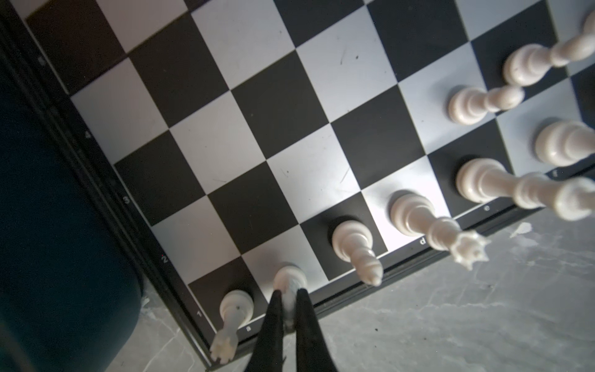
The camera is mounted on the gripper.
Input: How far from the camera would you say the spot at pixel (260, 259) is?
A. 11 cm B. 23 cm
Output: A.
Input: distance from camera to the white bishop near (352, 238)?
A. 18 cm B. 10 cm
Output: B.
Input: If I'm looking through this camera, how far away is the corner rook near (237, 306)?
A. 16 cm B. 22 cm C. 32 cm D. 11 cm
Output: D.
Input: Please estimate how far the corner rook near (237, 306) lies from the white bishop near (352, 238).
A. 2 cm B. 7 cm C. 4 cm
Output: B.
